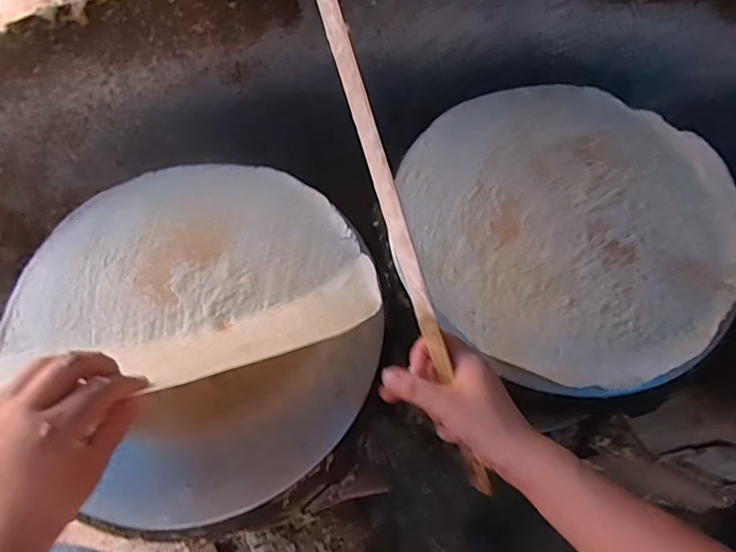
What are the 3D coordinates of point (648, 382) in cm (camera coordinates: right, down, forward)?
(26.8, 10.2, 49.2)

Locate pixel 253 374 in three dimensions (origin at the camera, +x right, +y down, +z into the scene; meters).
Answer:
(-0.109, 0.094, 0.506)

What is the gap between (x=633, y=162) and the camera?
0.592 metres

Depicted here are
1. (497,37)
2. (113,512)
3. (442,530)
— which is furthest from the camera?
(442,530)

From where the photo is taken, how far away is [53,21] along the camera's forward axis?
554 millimetres

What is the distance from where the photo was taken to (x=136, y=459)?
0.474m

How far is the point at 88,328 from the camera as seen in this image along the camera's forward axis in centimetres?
52.2

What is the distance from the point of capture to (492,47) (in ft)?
2.367

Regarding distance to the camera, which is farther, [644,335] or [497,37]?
[497,37]

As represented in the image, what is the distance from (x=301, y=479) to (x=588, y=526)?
0.789 feet

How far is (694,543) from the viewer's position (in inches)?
12.96

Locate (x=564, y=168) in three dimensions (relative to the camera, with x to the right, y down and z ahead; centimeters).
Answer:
(22.7, -12.4, 59.7)

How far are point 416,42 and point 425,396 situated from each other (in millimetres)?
507

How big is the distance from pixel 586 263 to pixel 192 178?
1.458ft

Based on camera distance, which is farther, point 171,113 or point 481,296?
point 171,113

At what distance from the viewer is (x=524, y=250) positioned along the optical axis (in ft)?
1.800

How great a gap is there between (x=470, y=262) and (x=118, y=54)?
1.558ft

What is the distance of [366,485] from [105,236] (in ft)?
1.781

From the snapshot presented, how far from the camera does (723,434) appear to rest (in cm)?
76.5

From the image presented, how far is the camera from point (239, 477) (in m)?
0.471

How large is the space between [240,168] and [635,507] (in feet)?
1.663

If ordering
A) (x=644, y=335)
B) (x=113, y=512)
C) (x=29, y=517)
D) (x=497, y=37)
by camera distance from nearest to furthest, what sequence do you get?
1. (x=29, y=517)
2. (x=113, y=512)
3. (x=644, y=335)
4. (x=497, y=37)

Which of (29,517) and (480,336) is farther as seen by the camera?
(480,336)
